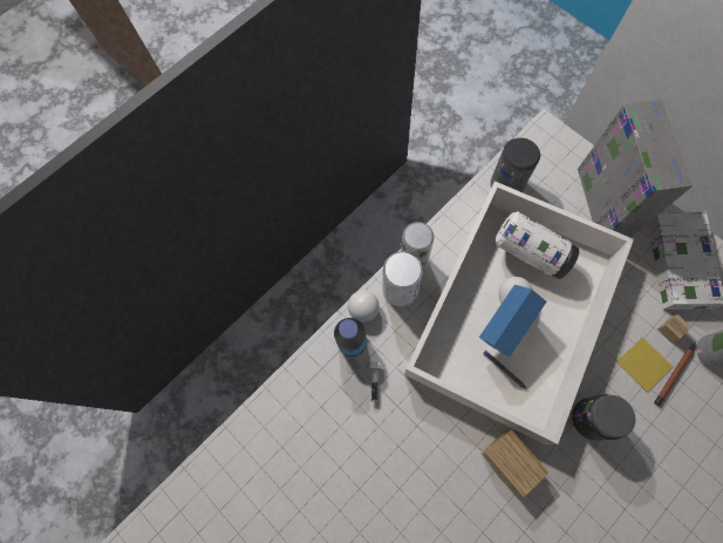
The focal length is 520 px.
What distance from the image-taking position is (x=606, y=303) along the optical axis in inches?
34.48

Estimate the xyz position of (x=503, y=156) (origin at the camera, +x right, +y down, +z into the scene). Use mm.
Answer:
(252, -203, 922)

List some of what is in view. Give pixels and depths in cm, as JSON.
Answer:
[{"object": "can", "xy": [418, 242], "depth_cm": 86.0}, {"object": "bottle", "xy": [350, 337], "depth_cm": 83.2}, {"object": "block", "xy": [515, 462], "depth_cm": 82.7}, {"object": "box", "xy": [686, 262], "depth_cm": 92.9}]

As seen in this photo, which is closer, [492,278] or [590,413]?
[590,413]

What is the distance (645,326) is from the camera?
0.94 meters

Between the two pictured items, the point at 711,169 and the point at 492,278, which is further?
the point at 711,169

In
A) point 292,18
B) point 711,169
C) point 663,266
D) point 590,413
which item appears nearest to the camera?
point 590,413

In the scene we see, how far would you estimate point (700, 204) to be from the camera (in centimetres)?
130.6

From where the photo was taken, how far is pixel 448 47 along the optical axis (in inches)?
76.53

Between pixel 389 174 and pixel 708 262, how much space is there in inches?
40.67

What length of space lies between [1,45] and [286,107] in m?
1.67

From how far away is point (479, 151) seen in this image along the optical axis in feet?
5.91

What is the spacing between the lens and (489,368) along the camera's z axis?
0.92 m

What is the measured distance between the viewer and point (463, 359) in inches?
36.51

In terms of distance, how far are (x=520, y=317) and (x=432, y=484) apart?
31.3cm

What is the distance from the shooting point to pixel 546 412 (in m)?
0.89

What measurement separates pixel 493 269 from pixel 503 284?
60mm

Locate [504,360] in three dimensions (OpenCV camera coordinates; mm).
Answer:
(254, 158, 924)
